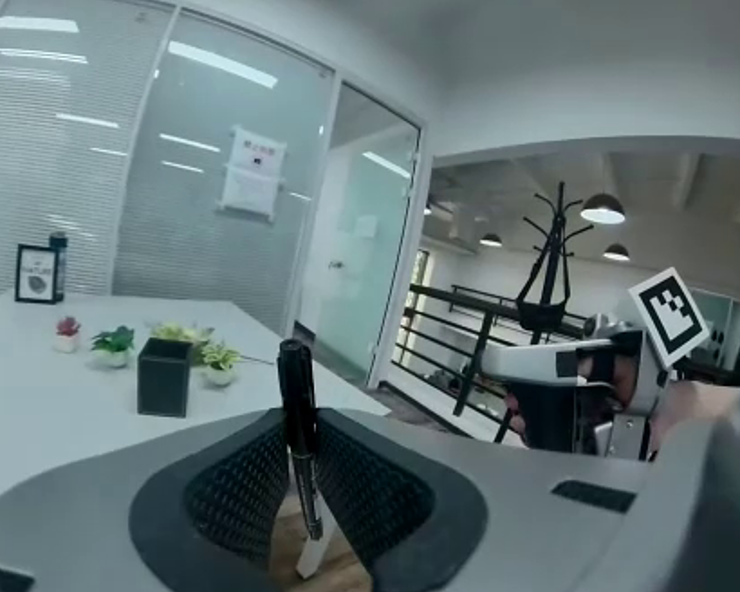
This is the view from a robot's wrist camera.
marker in view = yes
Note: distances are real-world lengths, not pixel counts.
distance between the point at x=399, y=31 and the point at x=477, y=159 = 1.36m
d(the point at x=120, y=370, the point at x=322, y=103) = 1.89m
